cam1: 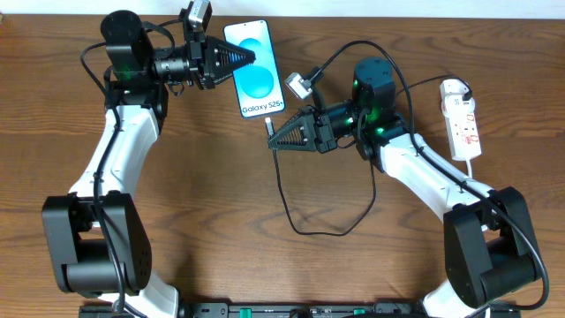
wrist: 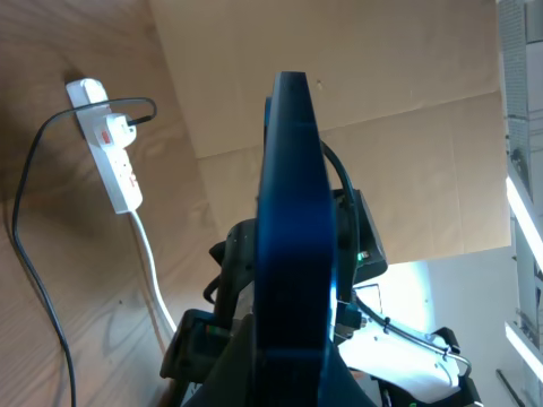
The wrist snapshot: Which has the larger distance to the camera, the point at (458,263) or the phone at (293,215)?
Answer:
point at (458,263)
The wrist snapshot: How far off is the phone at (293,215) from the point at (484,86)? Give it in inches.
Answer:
37.6
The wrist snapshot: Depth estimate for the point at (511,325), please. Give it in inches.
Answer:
141.6
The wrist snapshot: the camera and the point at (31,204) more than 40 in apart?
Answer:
no
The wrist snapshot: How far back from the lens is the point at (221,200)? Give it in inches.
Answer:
40.4
